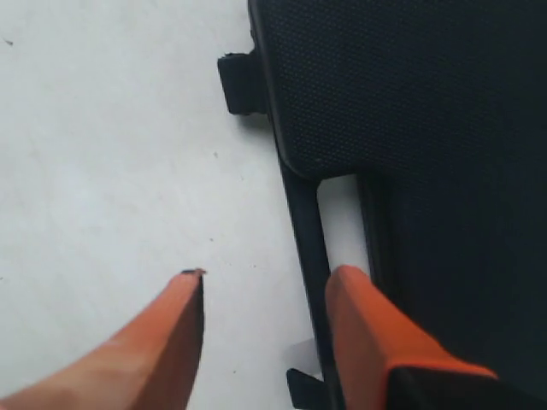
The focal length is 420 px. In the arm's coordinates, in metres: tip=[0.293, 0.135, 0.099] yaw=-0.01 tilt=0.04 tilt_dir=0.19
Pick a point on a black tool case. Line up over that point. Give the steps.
Black tool case: pixel (413, 96)
Where the gripper would land: (259, 173)
Gap right in the image ~ 0.059 m
Gap up in the image ~ 0.049 m
Image right, in the arm's axes = (cos(yaw), sin(yaw)) = (cos(-0.01), sin(-0.01)) = (1.000, -0.010)
Image up, in the arm's axes = (-sin(yaw), cos(yaw)) = (0.010, 1.000)
Move = gap right * image right + gap up * image up = 0.059 * (1.000, -0.010) + 0.049 * (0.010, 1.000) = (0.059, 0.048) m
Goal = tip + move = (0.293, 0.135) + (0.059, 0.048) = (0.352, 0.183) m
Length of the move = sqrt(0.059**2 + 0.048**2) = 0.076 m
Lined up already (within 0.02 m)? 0.076 >= 0.02, so no
